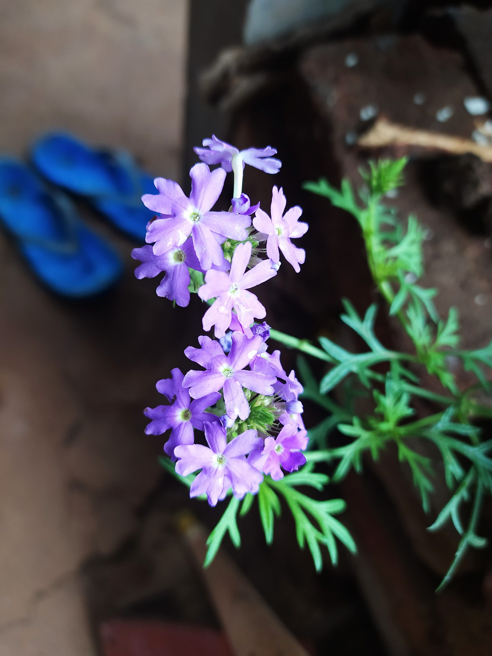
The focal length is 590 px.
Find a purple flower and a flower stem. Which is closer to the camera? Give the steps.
Purple flower: at (193, 216), depth ≈ 10.6 cm
Flower stem: at (300, 345), depth ≈ 14.9 cm
Depths: 10.6 < 14.9
Closer to the camera: purple flower
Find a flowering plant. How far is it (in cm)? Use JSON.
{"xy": [237, 365], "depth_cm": 11.0}
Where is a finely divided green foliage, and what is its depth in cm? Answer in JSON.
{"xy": [300, 509], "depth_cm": 14.5}
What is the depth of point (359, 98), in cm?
21.9
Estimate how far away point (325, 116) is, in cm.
21.6
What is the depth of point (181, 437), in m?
0.115
